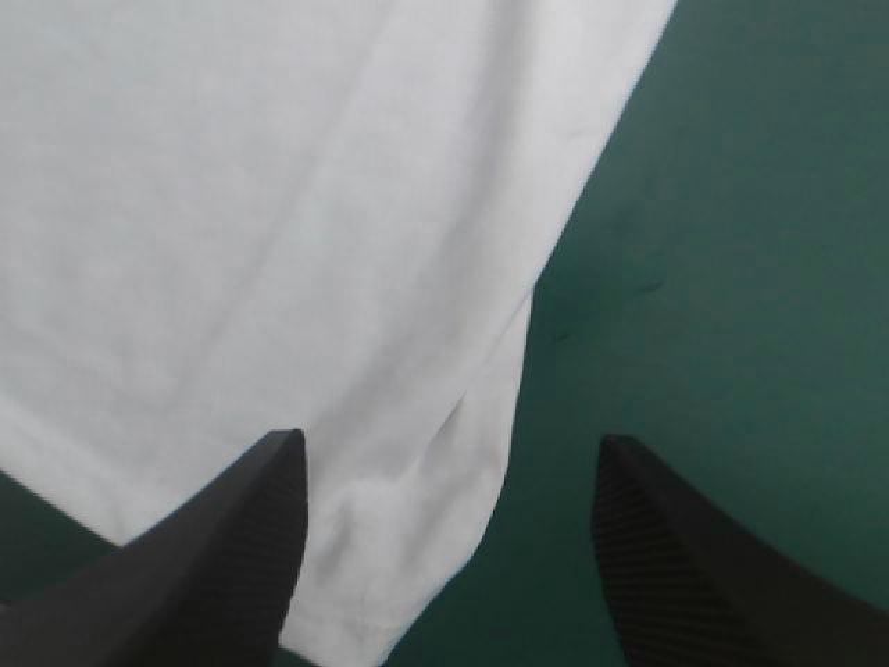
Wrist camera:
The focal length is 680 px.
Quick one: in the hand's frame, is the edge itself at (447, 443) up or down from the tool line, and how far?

Down by 53 mm.

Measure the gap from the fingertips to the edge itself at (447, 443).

110 mm.

